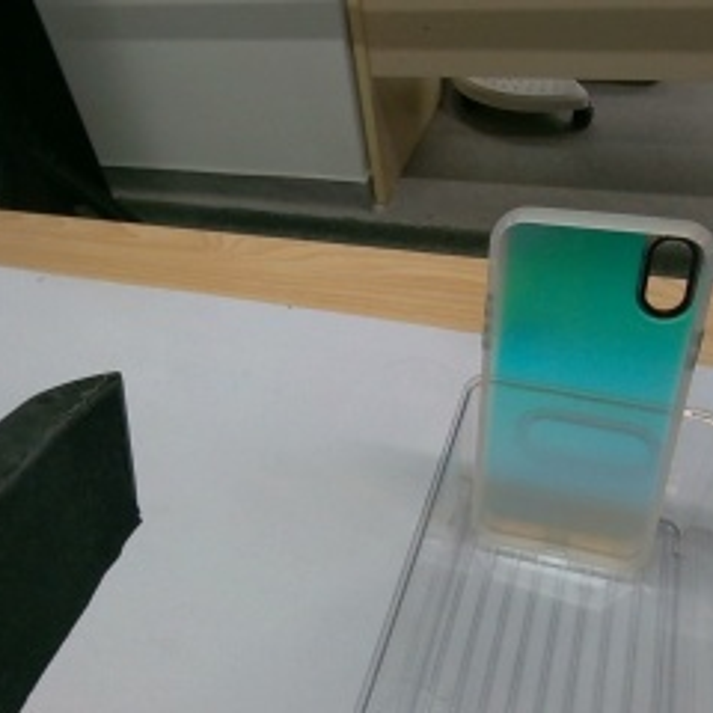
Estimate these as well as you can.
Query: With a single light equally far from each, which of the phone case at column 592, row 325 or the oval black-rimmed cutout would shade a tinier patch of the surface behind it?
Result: the oval black-rimmed cutout
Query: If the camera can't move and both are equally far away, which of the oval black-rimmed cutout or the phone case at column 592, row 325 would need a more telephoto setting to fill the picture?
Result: the oval black-rimmed cutout
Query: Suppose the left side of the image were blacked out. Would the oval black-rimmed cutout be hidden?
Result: no
